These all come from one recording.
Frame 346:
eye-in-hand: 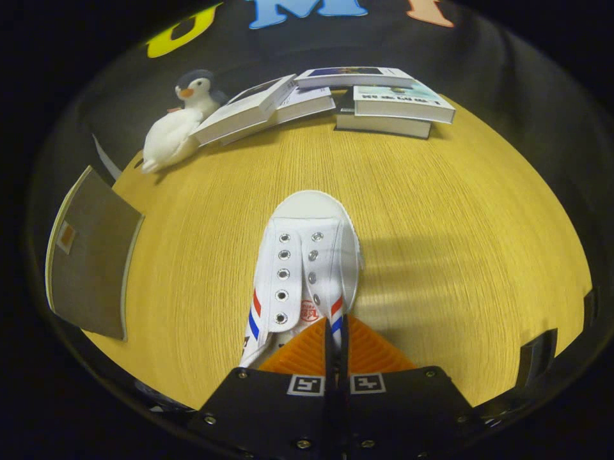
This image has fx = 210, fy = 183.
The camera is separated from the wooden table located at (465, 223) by 18.9 cm.
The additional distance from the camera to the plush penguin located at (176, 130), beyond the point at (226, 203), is 4.3 cm.
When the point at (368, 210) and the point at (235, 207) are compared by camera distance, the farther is the point at (235, 207).
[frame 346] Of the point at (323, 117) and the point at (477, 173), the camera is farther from the point at (323, 117).
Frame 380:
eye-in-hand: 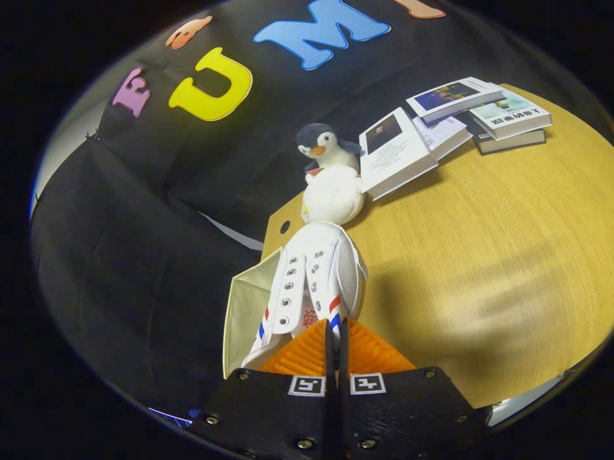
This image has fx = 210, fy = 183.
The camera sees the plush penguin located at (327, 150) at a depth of 49.3 cm.
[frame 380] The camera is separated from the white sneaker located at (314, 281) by 15.2 cm.
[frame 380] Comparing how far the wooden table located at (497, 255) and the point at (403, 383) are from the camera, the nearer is the point at (403, 383).
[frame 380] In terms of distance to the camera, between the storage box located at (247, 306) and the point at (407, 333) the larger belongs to the storage box located at (247, 306).
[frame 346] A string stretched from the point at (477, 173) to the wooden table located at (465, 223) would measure 11.8 cm.
